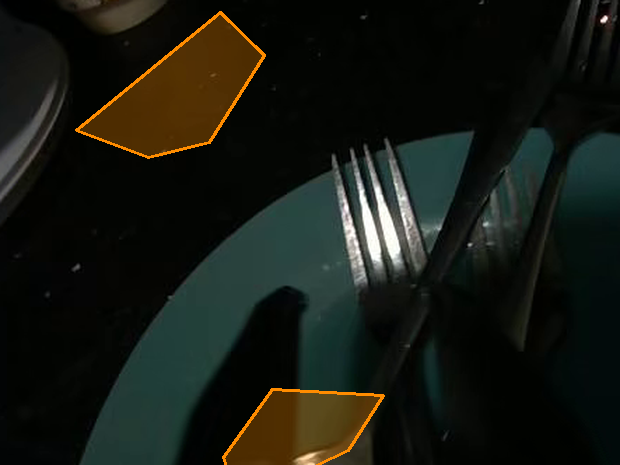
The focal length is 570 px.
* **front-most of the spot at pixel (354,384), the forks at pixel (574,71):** The spot at pixel (354,384).
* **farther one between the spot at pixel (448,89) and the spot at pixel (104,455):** The spot at pixel (448,89).
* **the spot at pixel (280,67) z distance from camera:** 25.7 cm.
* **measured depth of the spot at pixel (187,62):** 28.9 cm.
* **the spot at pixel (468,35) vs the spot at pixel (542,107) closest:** The spot at pixel (542,107).
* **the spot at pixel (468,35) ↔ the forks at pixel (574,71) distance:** 5.6 cm.
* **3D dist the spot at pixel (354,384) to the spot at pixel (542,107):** 10.3 cm.
